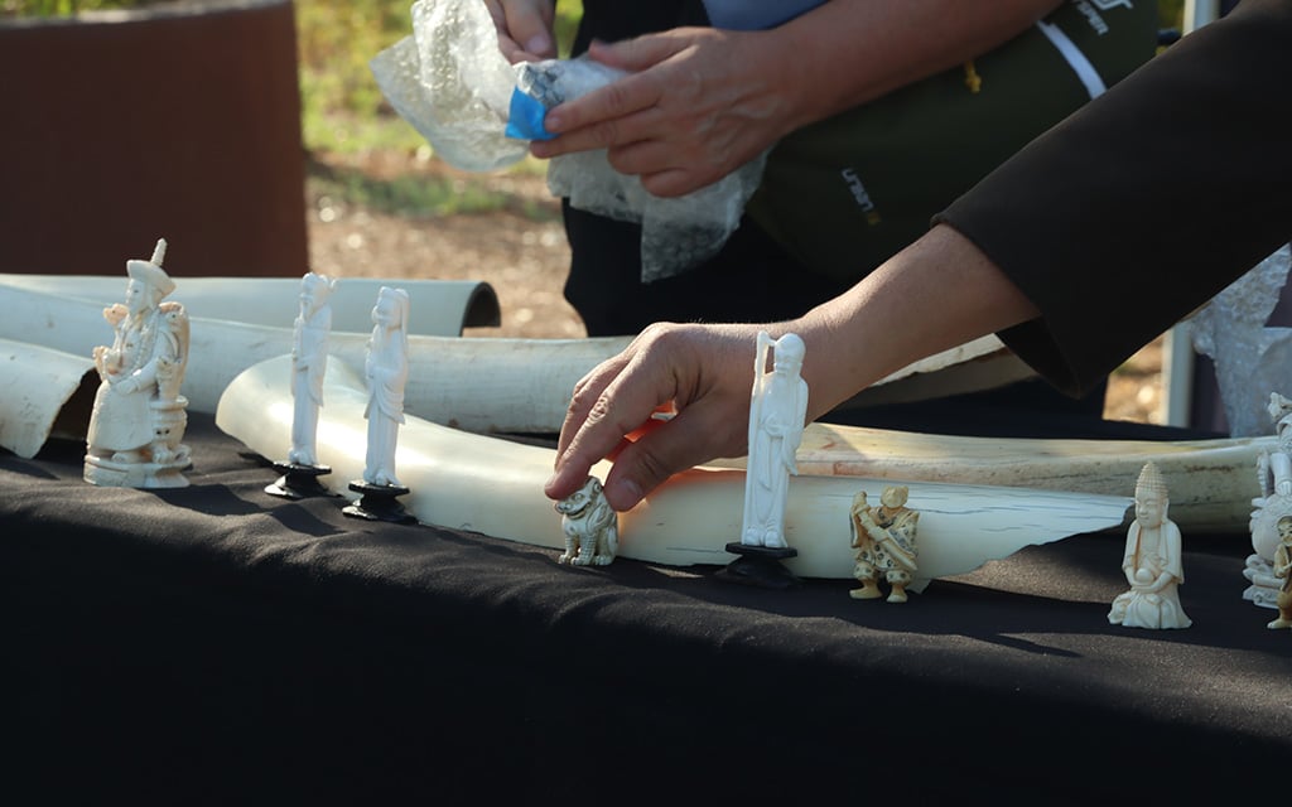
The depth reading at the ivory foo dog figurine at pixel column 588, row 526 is one hundred thirty-one centimetres.
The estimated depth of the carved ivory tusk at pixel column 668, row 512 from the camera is one hundred thirty-five centimetres.
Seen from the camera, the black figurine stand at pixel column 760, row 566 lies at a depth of one hundred twenty-nine centimetres.
